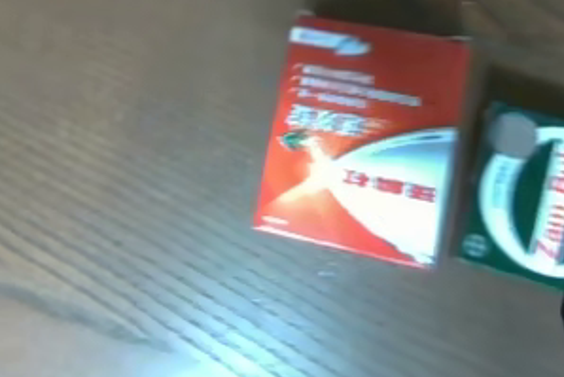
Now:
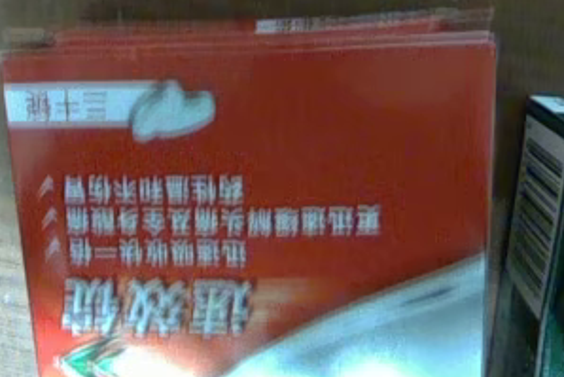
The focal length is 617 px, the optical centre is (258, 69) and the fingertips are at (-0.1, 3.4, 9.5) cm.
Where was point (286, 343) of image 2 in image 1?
[373, 145]
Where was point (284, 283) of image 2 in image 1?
[378, 120]
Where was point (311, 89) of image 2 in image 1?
[403, 49]
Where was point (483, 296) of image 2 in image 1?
[451, 146]
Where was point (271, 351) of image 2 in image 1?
[366, 147]
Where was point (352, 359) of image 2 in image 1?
[396, 157]
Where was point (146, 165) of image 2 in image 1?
[337, 64]
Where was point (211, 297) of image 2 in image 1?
[347, 121]
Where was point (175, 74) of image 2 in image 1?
[357, 34]
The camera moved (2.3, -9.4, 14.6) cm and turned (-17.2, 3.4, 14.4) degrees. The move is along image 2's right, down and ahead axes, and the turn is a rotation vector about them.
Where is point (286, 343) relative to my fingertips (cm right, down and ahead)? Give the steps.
Match in image 1: (373, 145)
Lens distortion: small
With the camera's turn undone = (373, 145) rotated by (17.2, -3.4, -14.4) degrees = (329, -67)
Parallax in y = -67 - 343 = -410 px
Pixels from centre = -67 - 69 = -136 px
Depth = (focal length * move down - pixels from centre * move ahead) / parallax = (617 * (-9.4) - (-136) * 14.6) / (-410) = (-5799.8 - (-1985.6)) / (-410) = -3814.2 / (-410) = 9.3 cm
Right of the camera = (x - centre x) * depth / focal length = (286 - 258) * 9.3 / 617 = 0.4 cm
Down from the camera = (y - centre y) * depth / focal length = (343 - 69) * 9.3 / 617 = 4.1 cm
Offset = (right, down, depth) - fingertips = (0.4, 4.1, 9.3) - (-0.1, 3.4, 9.5) = (0.5, 0.7, -0.2) cm
Between the fingers? yes
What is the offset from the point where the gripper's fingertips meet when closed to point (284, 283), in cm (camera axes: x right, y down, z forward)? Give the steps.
Match in image 1: (378, 120)
Lens distortion: small
With the camera's turn undone = (378, 120) rotated by (17.2, -3.4, -14.4) degrees = (329, -93)
Parallax in y = -93 - 283 = -376 px
Pixels from centre = -93 - 69 = -162 px
Depth = (focal length * move down - pixels from centre * move ahead) / parallax = (617 * (-9.4) - (-162) * 14.6) / (-376) = (-5799.8 - (-2365.2)) / (-376) = -3434.6 / (-376) = 9.1 cm
Right of the camera = (x - centre x) * depth / focal length = (284 - 258) * 9.1 / 617 = 0.4 cm
Down from the camera = (y - centre y) * depth / focal length = (283 - 69) * 9.1 / 617 = 3.2 cm
Offset = (right, down, depth) - fingertips = (0.4, 3.2, 9.1) - (-0.1, 3.4, 9.5) = (0.5, -0.2, -0.4) cm
Between the fingers? yes
